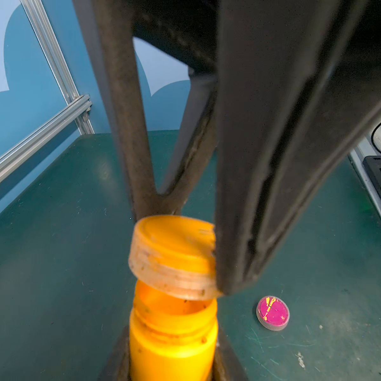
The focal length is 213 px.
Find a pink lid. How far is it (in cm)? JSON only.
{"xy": [272, 313], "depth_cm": 23.9}
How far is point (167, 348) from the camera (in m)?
0.063
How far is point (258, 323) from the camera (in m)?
0.242
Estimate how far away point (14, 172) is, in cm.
49.4
